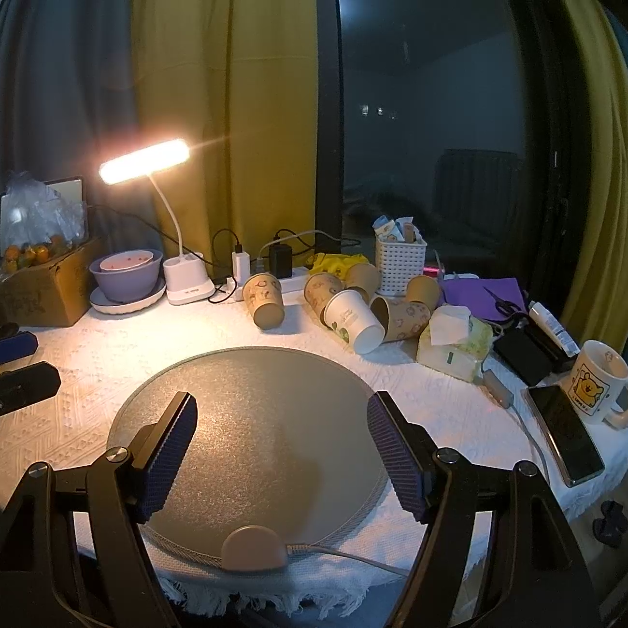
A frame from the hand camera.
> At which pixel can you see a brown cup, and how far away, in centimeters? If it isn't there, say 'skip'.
(264, 301), 47.7 centimetres
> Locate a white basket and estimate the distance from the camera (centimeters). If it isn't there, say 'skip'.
(400, 266), 57.0 centimetres
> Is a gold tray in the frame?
no
